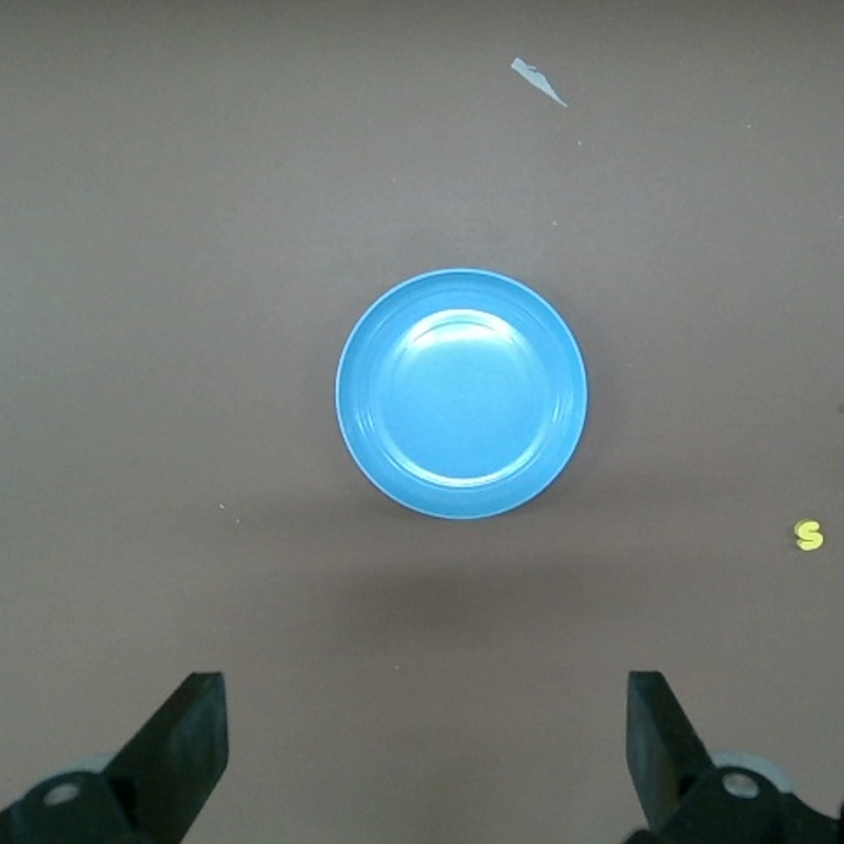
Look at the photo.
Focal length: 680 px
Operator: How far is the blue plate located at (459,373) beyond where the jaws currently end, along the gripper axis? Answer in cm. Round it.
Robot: 39
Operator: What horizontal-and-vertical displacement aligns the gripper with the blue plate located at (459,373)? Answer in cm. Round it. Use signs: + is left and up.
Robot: [+0, +7]
